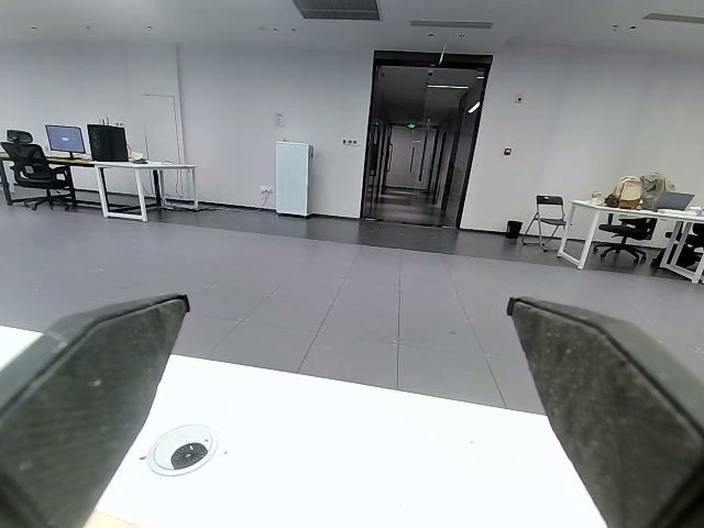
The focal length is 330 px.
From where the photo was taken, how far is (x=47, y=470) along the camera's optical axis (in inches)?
2.44

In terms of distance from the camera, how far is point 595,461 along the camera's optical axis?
0.231 ft

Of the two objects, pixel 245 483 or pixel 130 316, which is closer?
pixel 130 316

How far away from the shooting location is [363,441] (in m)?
0.348

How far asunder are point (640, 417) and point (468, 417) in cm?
36.8

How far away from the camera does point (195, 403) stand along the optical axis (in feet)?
1.240

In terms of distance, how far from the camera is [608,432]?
0.220 feet

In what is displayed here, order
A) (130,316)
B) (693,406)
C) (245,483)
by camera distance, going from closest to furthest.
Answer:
(693,406) < (130,316) < (245,483)

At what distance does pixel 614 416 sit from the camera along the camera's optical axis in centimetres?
6.6

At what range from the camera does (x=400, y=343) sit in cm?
167.3

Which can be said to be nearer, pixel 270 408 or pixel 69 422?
pixel 69 422

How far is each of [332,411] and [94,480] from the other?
33.0cm

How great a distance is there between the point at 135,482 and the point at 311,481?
15.1cm

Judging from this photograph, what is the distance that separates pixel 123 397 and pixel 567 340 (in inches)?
4.08

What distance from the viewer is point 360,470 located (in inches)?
12.53

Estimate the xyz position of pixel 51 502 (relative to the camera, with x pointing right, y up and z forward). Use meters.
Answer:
(-0.057, -0.042, 0.063)

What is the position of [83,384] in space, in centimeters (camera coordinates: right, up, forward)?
(-5.4, -2.1, 6.8)

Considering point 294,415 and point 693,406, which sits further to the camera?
point 294,415

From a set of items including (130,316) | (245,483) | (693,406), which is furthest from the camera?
(245,483)

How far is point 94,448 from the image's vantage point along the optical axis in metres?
0.072

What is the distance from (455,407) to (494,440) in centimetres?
5.6

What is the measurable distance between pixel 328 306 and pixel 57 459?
1957mm

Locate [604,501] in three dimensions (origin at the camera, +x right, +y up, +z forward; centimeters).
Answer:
(5.3, -4.6, 6.9)
